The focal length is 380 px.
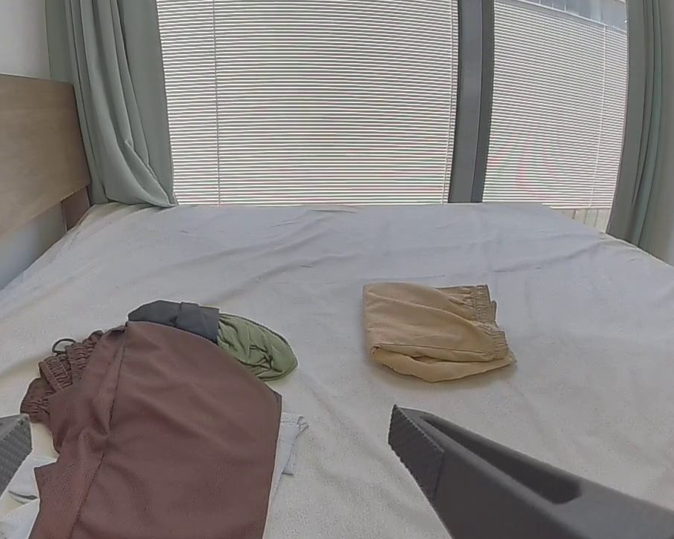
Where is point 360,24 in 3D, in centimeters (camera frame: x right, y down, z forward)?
(15.3, -98.5, 143.7)

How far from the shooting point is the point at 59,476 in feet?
0.910

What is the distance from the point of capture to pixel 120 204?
3.938 feet

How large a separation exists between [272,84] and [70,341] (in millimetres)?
1258

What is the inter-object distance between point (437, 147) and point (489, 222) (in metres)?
0.508

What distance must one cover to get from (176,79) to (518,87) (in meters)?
1.501

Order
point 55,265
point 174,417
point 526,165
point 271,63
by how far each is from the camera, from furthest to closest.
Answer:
point 526,165, point 271,63, point 55,265, point 174,417

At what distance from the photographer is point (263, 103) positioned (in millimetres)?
1411

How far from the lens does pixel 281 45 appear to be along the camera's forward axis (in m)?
1.357

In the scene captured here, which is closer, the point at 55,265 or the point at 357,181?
the point at 55,265

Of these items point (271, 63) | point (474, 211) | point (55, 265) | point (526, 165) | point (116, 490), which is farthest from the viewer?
point (526, 165)

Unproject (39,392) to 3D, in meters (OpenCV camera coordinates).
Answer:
(-0.365, 0.173, 0.384)

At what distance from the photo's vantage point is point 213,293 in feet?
2.421

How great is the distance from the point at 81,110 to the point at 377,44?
121.1 centimetres

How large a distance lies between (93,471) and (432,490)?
352 mm

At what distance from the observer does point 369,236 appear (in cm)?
117.4

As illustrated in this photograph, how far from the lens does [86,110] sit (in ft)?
3.432

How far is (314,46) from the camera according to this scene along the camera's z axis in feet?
4.606

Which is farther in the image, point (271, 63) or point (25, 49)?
point (271, 63)

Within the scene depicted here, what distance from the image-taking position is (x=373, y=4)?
142.3 centimetres

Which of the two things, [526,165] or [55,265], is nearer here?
[55,265]

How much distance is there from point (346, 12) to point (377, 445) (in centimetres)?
154.8

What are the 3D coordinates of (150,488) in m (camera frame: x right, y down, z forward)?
(-0.158, 0.212, 0.307)
